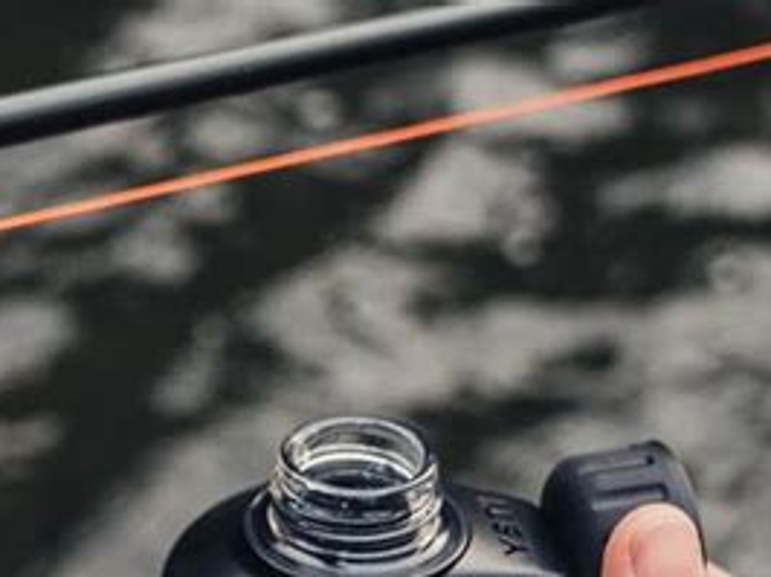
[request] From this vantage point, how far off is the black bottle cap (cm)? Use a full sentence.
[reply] From the viewpoint of this photo, the black bottle cap is 62.8 cm away.
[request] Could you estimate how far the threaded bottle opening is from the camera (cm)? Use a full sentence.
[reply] Judging by eye, the threaded bottle opening is 60.9 cm from the camera.
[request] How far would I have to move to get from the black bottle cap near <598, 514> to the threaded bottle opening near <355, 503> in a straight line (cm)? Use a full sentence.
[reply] Going straight from the black bottle cap near <598, 514> to the threaded bottle opening near <355, 503> covers 5.5 cm.
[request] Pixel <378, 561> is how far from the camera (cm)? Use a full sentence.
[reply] From the lens, pixel <378, 561> is about 61.0 cm away.
